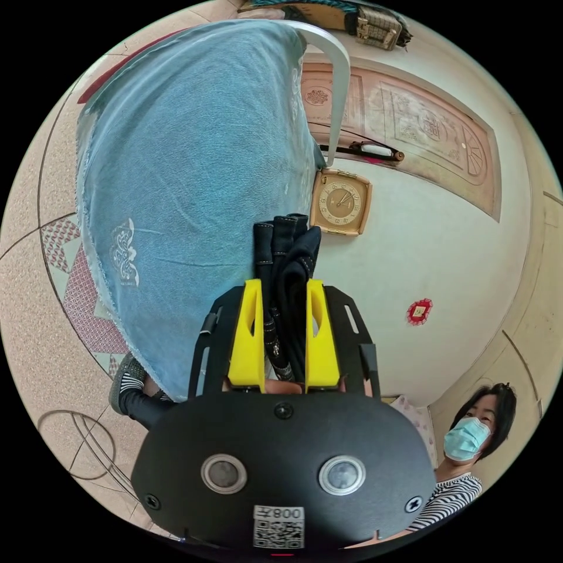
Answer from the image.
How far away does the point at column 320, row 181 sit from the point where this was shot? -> Roughly 1.057 m.
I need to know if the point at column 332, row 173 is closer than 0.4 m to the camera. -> no
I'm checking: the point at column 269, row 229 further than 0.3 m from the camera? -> no
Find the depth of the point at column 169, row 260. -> Depth: 0.161 m.
